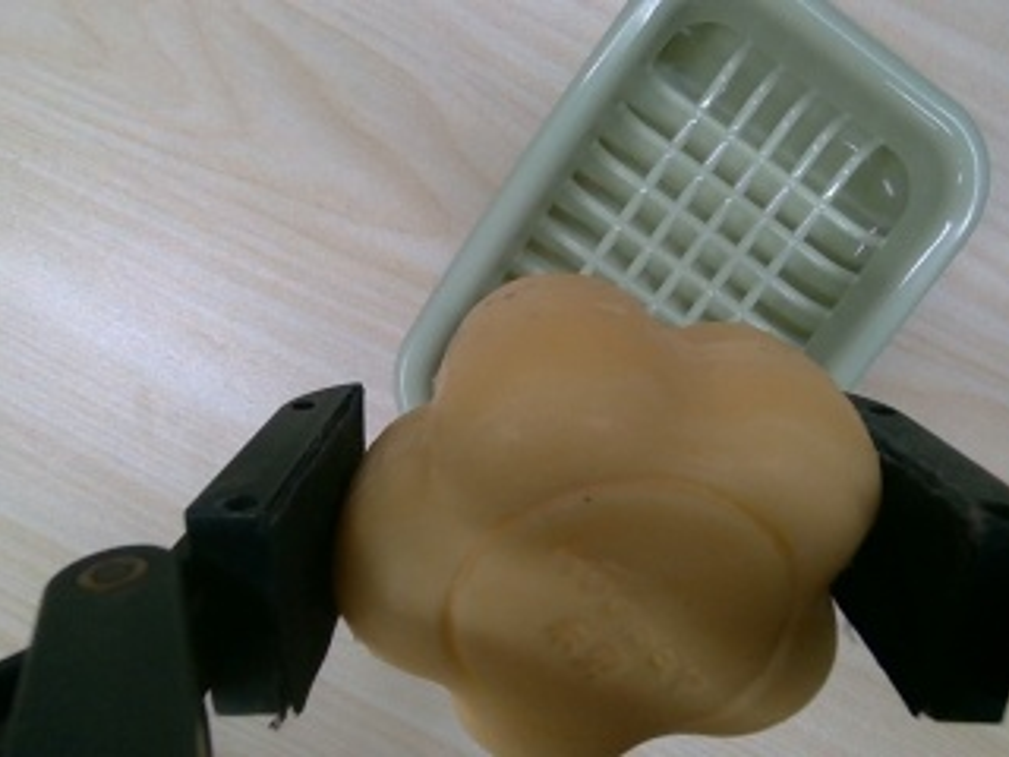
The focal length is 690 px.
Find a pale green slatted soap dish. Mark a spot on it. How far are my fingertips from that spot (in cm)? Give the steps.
Where the fingertips would meet: pixel (566, 430), depth ~ 11.2 cm
Pale green slatted soap dish: pixel (931, 134), depth ~ 13.6 cm
Forward = object depth - fingertip depth = 13.6 - 11.2 = 2.4 cm
Right of the fingertips ~ 7.5 cm
Down from the fingertips ~ -5.8 cm
Distance = sqrt(forward**2 + right**2 + down**2) = sqrt(2.4**2 + 7.5**2 + (-5.8)**2) = 9.8 cm
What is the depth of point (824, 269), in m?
0.157
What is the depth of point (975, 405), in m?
0.179
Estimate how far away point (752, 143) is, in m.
0.154
